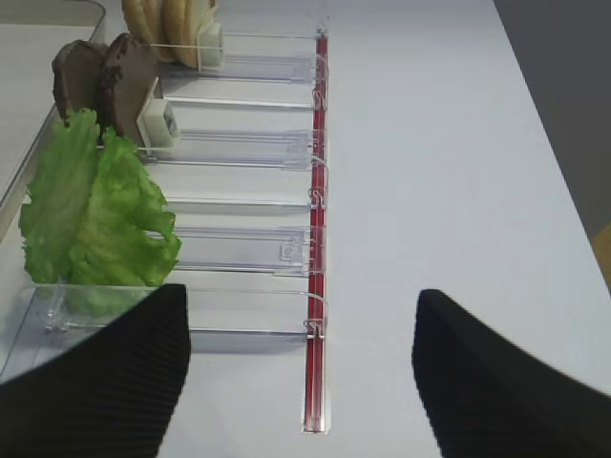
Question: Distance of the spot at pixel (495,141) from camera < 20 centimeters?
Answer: nope

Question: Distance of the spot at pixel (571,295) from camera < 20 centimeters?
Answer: nope

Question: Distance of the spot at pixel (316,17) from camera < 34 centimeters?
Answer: nope

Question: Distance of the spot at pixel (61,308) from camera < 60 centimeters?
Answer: yep

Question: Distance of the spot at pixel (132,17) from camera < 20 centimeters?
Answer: nope

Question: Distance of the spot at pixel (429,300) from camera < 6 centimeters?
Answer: nope

